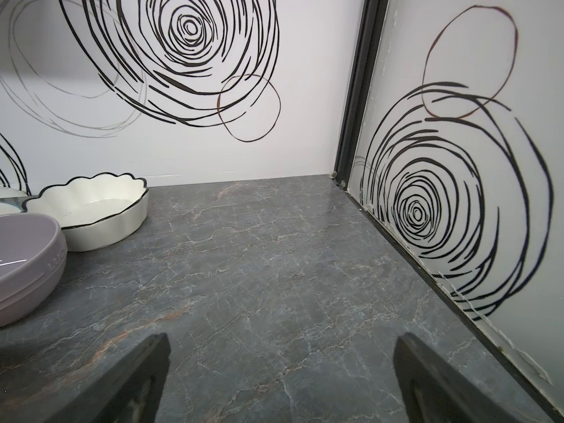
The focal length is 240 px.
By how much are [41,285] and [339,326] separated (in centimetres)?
27.4

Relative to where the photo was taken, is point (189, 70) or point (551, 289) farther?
point (189, 70)

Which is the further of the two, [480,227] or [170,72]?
[170,72]

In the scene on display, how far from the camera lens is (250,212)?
1.282ft

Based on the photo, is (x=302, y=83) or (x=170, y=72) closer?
(x=170, y=72)

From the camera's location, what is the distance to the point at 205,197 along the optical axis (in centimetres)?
42.0

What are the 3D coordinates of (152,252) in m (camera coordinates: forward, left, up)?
(0.303, 0.166, -0.049)

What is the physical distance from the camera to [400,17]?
0.373m

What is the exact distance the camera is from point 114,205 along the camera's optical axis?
36.5cm

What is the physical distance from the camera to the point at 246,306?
0.811ft

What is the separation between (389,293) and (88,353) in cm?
29.7

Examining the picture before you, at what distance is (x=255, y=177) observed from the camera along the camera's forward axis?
0.520 m

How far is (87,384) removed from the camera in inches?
7.27

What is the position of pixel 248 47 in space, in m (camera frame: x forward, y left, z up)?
(0.414, 0.059, 0.269)

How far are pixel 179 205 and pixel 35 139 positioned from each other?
267 mm

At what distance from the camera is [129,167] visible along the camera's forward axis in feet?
1.477

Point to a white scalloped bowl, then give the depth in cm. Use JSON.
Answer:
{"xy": [96, 208], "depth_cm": 35.7}

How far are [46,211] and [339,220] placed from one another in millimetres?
414
